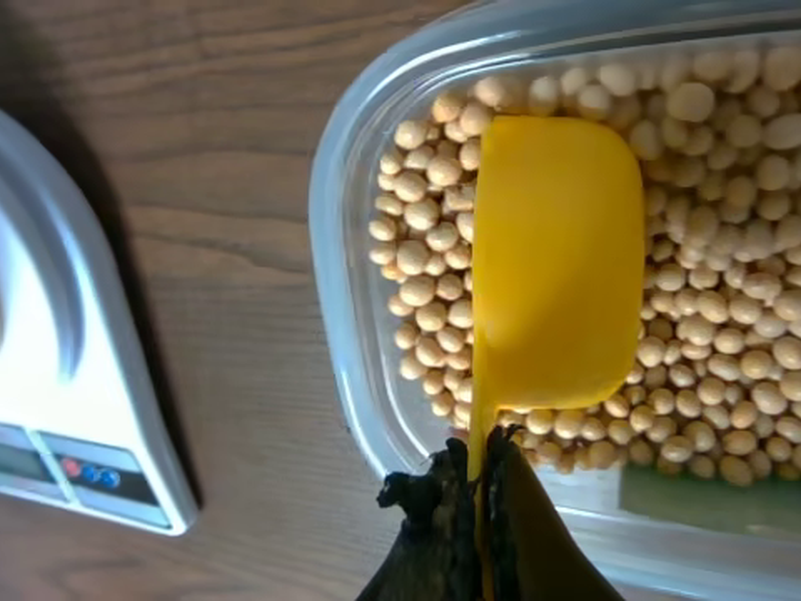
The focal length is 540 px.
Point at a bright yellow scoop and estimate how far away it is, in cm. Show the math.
Position in the image: (558, 261)
Endpoints: (555, 407), (560, 119)
Span in the image = √((560 − 555)² + (407 − 119)²) = 288 px
Physical span ≈ 5.6 cm
Depth = focal length × physical span / span in the image = 540 × 5.6 / 288 = 10.5 cm
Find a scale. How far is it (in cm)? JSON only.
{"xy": [50, 419], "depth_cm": 25.9}
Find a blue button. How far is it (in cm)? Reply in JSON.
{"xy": [109, 476], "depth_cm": 26.6}
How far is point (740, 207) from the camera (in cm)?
10.7
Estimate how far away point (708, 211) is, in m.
0.109
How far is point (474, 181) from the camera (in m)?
0.122
